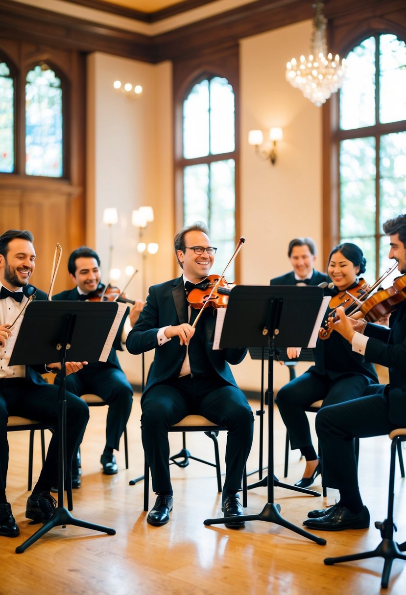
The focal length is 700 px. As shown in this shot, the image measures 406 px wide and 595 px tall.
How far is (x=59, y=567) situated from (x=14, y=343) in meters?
0.90

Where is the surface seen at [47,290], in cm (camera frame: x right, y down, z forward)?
(-165, -7, 736)

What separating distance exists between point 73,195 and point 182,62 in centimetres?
193

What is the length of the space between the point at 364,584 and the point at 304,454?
1.32m

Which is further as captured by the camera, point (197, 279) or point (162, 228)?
point (162, 228)

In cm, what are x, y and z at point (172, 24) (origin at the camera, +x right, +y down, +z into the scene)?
(-33, -301, 766)

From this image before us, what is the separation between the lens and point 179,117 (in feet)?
25.8

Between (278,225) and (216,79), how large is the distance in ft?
6.30

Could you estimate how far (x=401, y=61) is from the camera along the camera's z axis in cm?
611

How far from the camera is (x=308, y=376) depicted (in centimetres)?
385

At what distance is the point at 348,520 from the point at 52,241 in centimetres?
511

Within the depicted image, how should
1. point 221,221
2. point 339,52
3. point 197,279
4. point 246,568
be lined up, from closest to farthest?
point 246,568 < point 197,279 < point 339,52 < point 221,221

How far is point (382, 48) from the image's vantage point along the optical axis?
245 inches

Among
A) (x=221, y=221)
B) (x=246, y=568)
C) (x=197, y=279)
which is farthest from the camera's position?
(x=221, y=221)

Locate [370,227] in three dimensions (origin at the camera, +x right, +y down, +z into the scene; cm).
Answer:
(153, -64, 636)

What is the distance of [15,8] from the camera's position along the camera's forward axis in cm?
689

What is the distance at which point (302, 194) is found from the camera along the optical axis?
666cm

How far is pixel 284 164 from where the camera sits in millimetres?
6785

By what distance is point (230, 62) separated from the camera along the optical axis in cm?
734

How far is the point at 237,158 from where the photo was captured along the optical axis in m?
7.28

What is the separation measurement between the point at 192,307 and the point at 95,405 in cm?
94

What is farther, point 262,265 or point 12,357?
point 262,265

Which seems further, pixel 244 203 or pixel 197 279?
pixel 244 203
